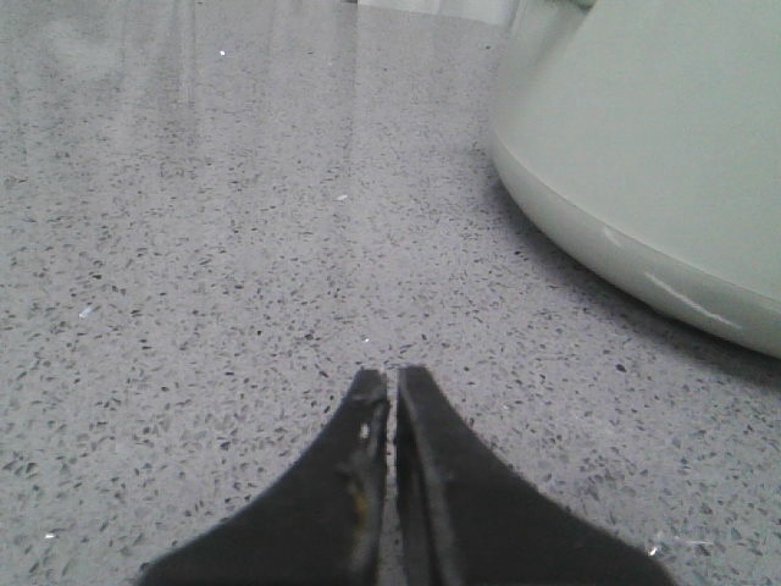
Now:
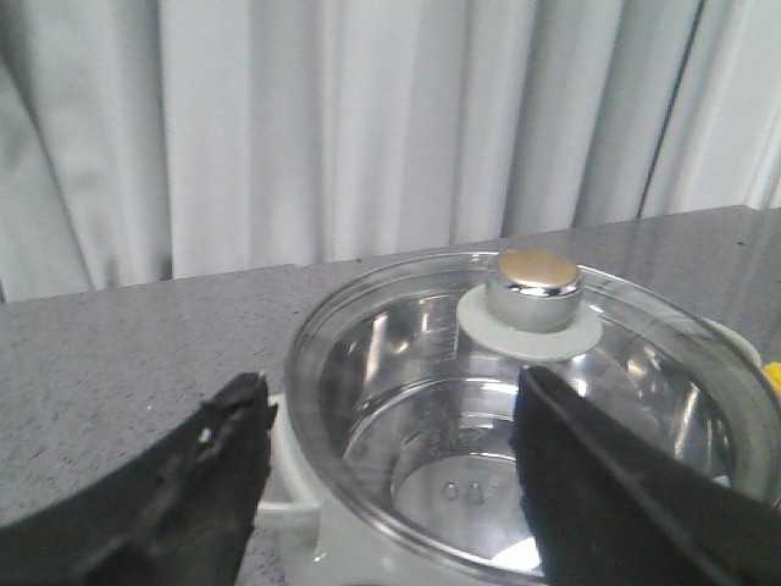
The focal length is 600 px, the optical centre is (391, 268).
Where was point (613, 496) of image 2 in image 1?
on the gripper
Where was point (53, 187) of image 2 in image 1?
out of view
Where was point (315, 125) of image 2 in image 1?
out of view
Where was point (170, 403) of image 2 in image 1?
[350, 68]
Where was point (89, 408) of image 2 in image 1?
[268, 53]
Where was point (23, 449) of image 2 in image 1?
[201, 61]
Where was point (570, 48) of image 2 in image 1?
out of view
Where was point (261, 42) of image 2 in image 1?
out of view
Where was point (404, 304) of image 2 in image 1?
out of view
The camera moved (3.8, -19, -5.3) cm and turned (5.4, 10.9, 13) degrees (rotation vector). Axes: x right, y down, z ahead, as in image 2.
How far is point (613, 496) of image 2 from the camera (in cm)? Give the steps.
Same point in image 1: it moves with the camera, so can't triangulate
Depth by eye ≈ 7.9 cm
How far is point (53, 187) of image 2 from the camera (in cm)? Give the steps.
Same point in image 1: out of view, so can't triangulate
Depth by eye ≈ 58.0 cm
